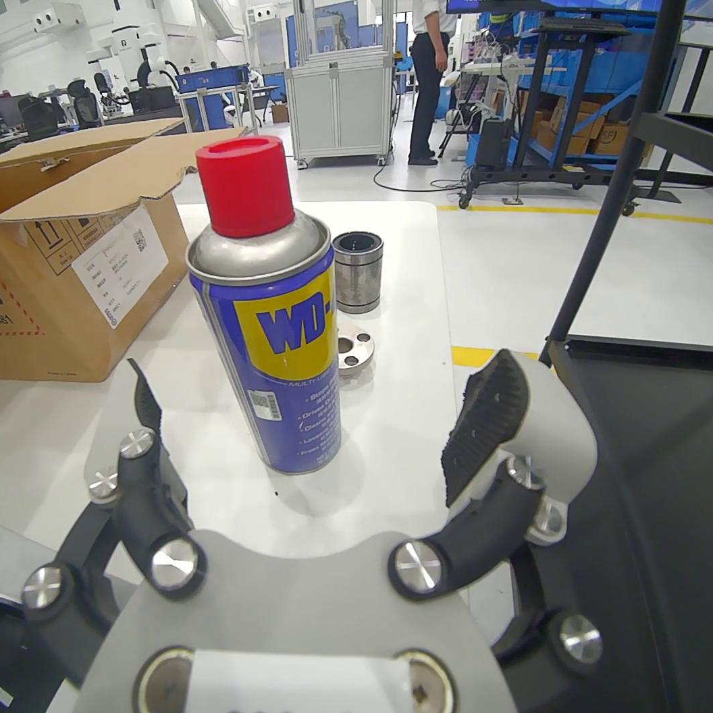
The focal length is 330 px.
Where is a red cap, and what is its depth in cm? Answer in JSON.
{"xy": [245, 179], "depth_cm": 11.0}
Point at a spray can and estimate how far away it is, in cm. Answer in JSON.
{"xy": [260, 266], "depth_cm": 12.1}
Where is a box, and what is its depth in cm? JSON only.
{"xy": [47, 288], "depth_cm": 24.8}
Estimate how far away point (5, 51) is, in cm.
409.0
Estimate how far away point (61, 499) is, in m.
0.228
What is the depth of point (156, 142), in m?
0.338
